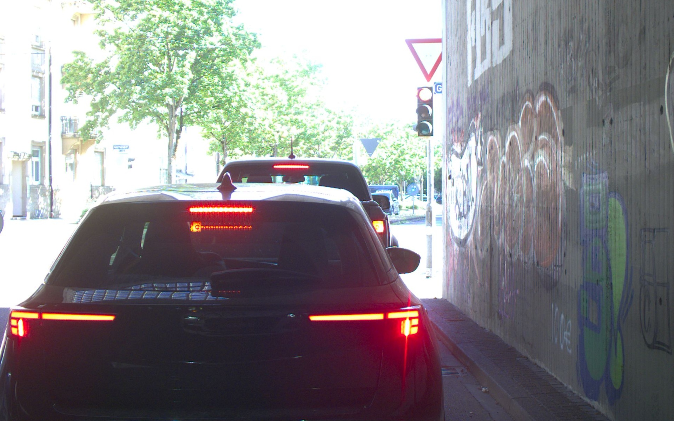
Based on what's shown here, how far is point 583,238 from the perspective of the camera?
8.31 meters

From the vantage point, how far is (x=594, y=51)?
7979 millimetres

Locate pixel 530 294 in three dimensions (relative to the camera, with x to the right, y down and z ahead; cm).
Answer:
(168, 76, 1035)

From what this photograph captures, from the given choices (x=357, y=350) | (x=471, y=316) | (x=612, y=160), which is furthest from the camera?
(x=471, y=316)

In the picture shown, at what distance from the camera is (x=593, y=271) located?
804cm

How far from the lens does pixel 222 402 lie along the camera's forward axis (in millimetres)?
4283

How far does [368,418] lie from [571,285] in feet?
15.0

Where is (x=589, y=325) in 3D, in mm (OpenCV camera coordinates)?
(1725, 802, 8150)

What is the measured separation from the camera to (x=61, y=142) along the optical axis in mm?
60686

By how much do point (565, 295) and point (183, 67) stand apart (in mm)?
49980

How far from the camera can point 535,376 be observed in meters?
9.28

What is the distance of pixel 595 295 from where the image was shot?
796cm

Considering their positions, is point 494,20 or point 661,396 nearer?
point 661,396

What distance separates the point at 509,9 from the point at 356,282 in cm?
719

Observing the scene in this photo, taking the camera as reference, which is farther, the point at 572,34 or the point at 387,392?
the point at 572,34

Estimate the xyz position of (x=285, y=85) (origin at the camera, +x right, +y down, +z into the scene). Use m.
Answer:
(-2.75, -6.66, 66.88)

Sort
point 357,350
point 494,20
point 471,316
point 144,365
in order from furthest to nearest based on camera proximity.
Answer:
point 471,316 > point 494,20 > point 357,350 > point 144,365

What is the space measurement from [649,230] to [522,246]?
4083 mm

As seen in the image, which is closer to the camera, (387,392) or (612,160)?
(387,392)

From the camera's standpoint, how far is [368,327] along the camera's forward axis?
4.36m

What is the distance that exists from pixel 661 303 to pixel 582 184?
6.61 feet

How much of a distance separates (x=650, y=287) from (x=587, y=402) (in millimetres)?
1608

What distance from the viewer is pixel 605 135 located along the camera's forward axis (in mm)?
7675
